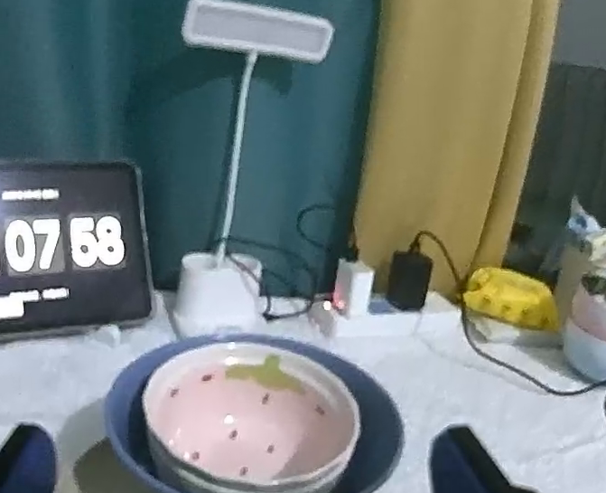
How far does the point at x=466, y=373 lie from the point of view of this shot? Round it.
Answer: 0.60 m
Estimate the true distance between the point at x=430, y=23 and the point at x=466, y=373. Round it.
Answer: 0.40 m
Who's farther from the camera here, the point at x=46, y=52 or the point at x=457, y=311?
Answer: the point at x=457, y=311
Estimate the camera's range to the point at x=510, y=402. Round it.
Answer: 0.55 m
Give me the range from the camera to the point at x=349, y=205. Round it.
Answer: 0.73 m
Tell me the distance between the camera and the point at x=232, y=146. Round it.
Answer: 0.59 m
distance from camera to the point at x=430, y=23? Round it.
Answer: 0.60 m
